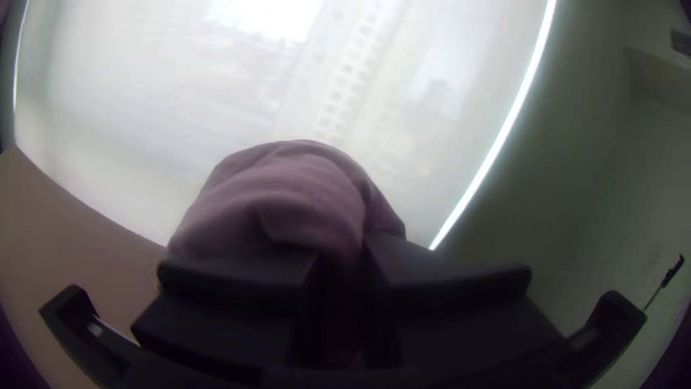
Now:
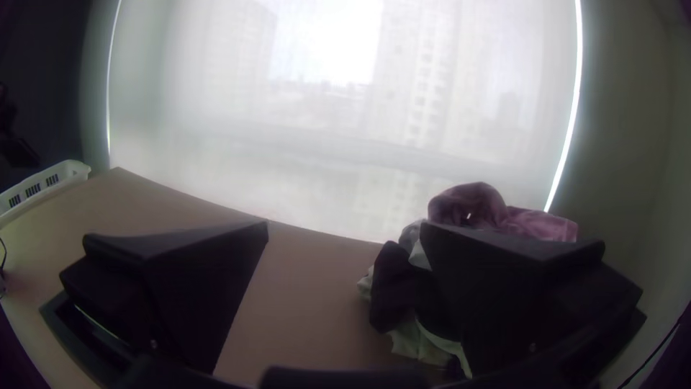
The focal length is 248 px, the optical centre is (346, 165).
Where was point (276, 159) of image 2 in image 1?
[138, 156]
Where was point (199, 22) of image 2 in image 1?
out of view
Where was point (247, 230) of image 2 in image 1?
on the gripper
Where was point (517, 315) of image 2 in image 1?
on the gripper
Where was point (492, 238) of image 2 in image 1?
on the gripper
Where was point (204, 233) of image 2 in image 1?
on the gripper
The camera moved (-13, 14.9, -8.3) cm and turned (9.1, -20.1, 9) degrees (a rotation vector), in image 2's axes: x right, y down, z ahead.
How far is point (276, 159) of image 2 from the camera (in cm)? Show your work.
Same point in image 1: (138, 156)
Lens distortion: too large to triangulate
Estimated depth ≈ 69.7 cm
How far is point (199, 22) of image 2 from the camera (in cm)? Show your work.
Same point in image 1: out of view, so can't triangulate
Estimated depth ≈ 60.8 cm
